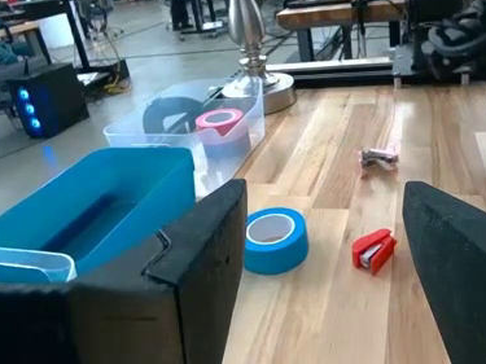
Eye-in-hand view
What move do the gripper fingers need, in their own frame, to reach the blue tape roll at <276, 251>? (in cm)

left: 2.2; down: 15.3; forward: 19.6

